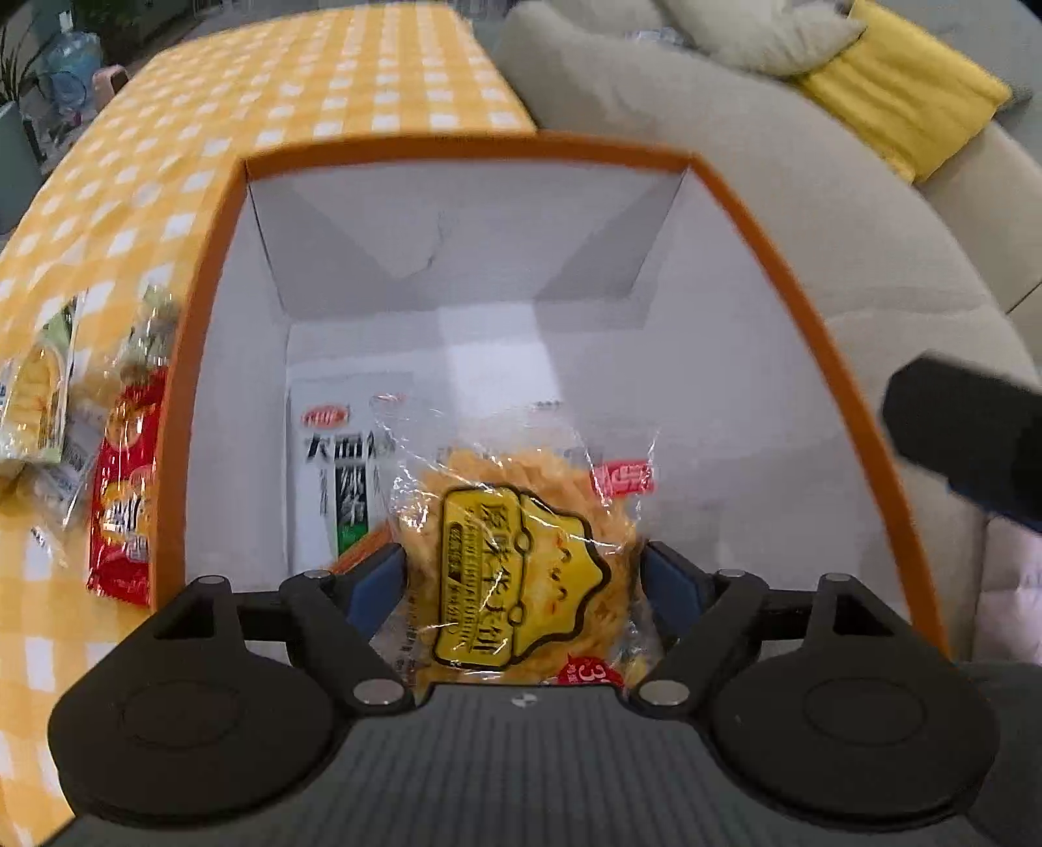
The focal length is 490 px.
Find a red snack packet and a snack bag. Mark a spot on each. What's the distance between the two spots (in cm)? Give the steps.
Red snack packet: pixel (121, 492), depth ≈ 16.1 cm
Snack bag: pixel (519, 536), depth ≈ 12.9 cm
Offset in the image plane ≈ 18.0 cm
Depth offset = 16.1 - 12.9 = 3.2 cm
Straight-line distance = √(offset in the image plane² + depth offset²) = √(18.0² + 3.2²) = 18.3 cm
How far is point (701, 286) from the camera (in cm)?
21.7
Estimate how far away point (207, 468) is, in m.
0.117
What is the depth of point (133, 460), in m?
0.167
